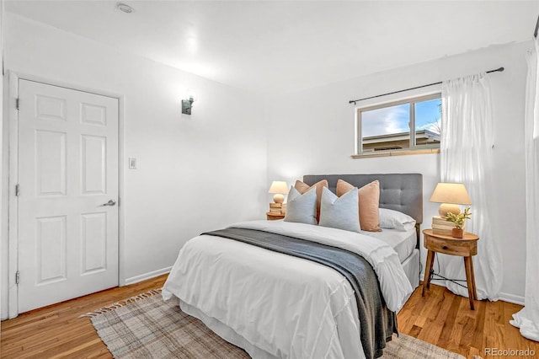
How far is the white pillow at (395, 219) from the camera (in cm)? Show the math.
Opposite edges: (379, 218), (415, 222)
Physical span ≈ 38.5 cm
Span in pixels = √((415 - 379)² + (222 - 218)²) = 36 px
Focal length ≈ 270 px
Distance from the camera = focal length · physical span / span in pixels = 270 · 38.5 / 36 = 288.8 cm
